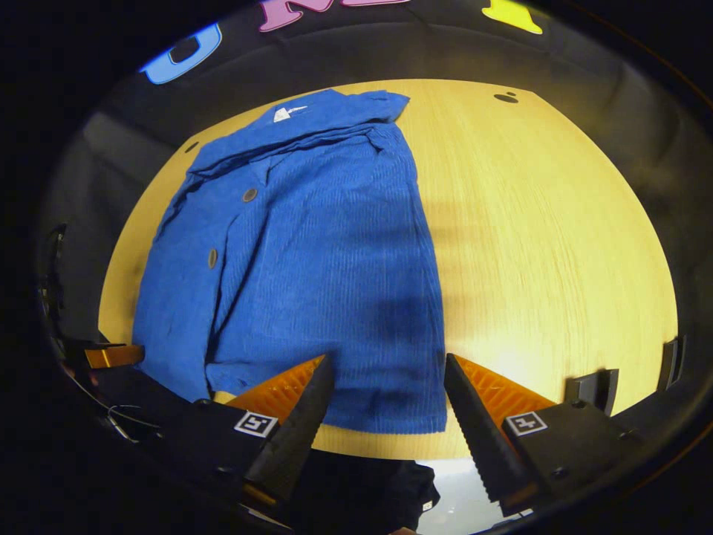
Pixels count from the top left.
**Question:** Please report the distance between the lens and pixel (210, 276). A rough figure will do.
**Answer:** 9 inches

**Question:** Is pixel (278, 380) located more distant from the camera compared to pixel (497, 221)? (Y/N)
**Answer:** N

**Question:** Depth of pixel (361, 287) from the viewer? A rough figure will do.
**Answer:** 7 inches

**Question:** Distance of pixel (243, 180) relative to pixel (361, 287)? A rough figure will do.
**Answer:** 10 inches

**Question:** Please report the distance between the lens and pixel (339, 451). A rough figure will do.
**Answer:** 5 inches

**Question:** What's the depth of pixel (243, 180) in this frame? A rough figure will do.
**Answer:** 12 inches

